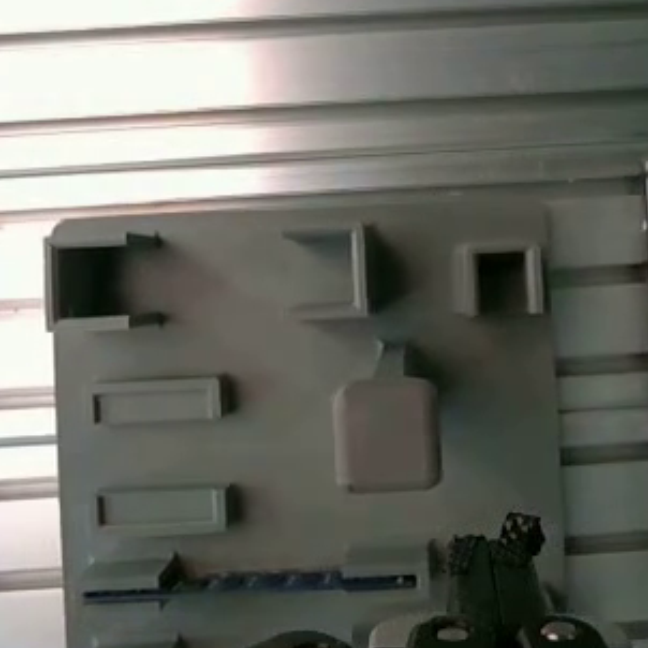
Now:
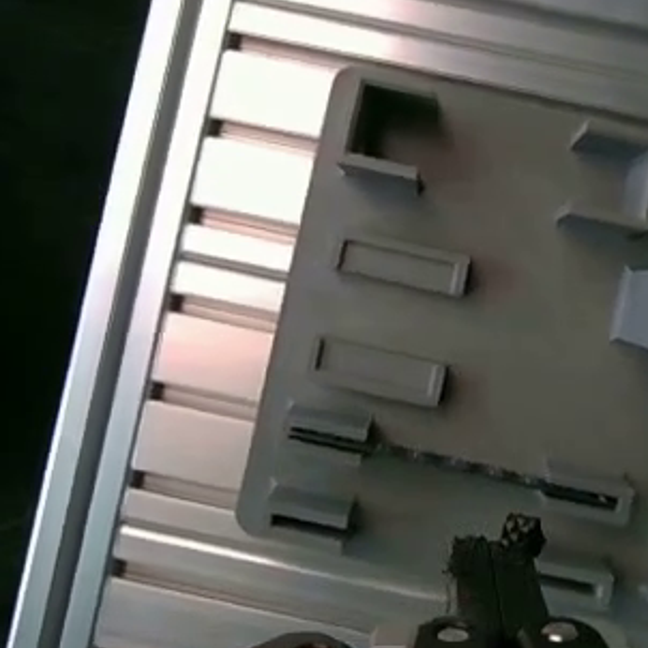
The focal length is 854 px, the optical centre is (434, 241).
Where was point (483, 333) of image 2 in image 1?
[258, 444]
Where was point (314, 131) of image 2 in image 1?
[47, 291]
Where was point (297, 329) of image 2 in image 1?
[75, 492]
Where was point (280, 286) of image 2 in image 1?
[53, 450]
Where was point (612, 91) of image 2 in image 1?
[325, 173]
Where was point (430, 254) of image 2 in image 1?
[180, 386]
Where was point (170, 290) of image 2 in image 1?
out of view
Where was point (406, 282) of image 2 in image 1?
[165, 418]
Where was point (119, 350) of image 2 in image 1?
out of view
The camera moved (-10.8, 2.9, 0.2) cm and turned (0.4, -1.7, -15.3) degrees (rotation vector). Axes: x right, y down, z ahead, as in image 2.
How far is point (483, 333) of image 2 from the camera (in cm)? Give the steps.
In image 1: (258, 444)
Lens distortion: small
With the camera's turn undone = (258, 444) rotated by (-0.4, 1.7, 15.3) degrees = (236, 399)
Shift in x = 236 - 483 = -247 px
Pixels from centre = 236 - 434 = -198 px
Depth = (focal length * move right - pixels from centre * move ahead) / shift = (854 * (-10.8) - (-198) * 0.2) / (-247) = (-9223.2 - (-39.6)) / (-247) = -9183.6 / (-247) = 37.2 cm
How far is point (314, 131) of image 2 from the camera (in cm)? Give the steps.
In image 1: (47, 291)
Lens distortion: small
With the camera's turn undone = (47, 291) rotated by (-0.4, 1.7, 15.3) degrees = (77, 197)
Shift in x = 77 - 314 = -237 px
Pixels from centre = 77 - 434 = -357 px
Depth = (focal length * move right - pixels from centre * move ahead) / shift = (854 * (-10.8) - (-357) * 0.2) / (-237) = (-9223.2 - (-71.4)) / (-237) = -9151.8 / (-237) = 38.6 cm
